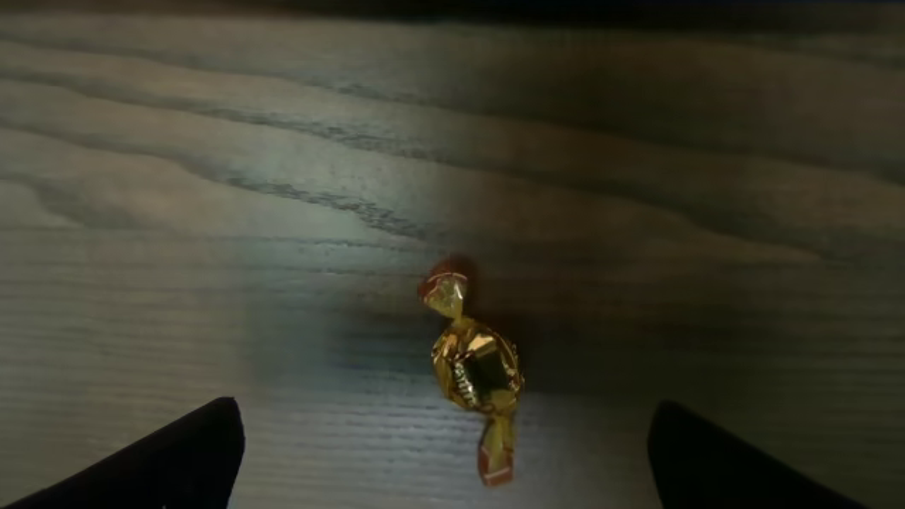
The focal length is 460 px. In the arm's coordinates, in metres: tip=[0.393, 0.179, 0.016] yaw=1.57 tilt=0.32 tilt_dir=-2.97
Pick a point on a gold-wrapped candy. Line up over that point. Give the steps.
Gold-wrapped candy: pixel (474, 371)
Going straight down, the gripper lands at: (456, 365)
Gap right in the image ≈ 0.005 m
Gap up in the image ≈ -0.001 m
Image right, in the arm's axes = (cos(yaw), sin(yaw)) = (cos(1.57), sin(1.57)) = (0.001, 1.000)
Image up, in the arm's axes = (-sin(yaw), cos(yaw)) = (-1.000, 0.001)
Move = gap right × image right + gap up × image up = 0.005 × (0.001, 1.000) + (-0.001) × (-1.000, 0.001) = (0.001, 0.005) m
New position = tip + move = (0.393, 0.179) + (0.001, 0.005) = (0.394, 0.184) m
Length of the move = √(0.001² + 0.005²) = 0.005 m
Already lined up (within 0.02 m)? 0.005 < 0.02, so yes
